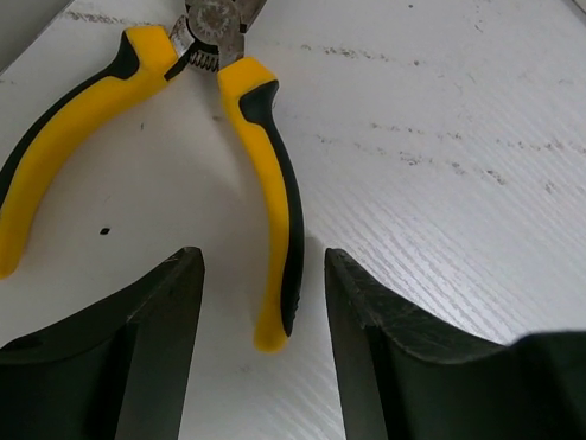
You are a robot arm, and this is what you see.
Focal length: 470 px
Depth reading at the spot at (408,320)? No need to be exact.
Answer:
The camera is 0.09 metres from the spot at (408,320).
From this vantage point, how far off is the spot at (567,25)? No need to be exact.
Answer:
The spot at (567,25) sits about 0.16 metres away.
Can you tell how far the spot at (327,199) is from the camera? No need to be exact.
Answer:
Maybe 0.16 metres.
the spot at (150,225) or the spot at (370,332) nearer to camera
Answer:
The closer one is the spot at (370,332).
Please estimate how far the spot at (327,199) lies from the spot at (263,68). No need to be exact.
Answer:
~0.05 metres
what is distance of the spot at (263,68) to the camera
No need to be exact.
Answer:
0.14 metres from the camera.
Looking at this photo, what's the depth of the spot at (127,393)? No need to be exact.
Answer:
0.08 metres from the camera.
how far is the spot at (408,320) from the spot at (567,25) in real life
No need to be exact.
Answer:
That's roughly 0.14 metres.
